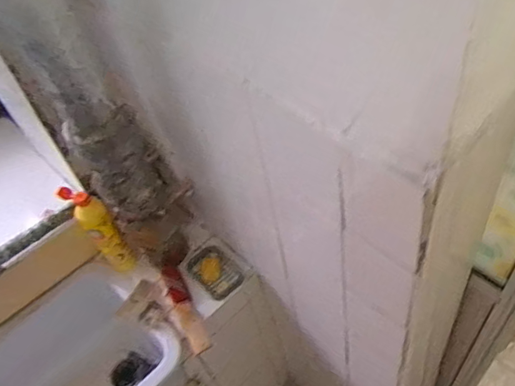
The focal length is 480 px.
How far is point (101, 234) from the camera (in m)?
0.954
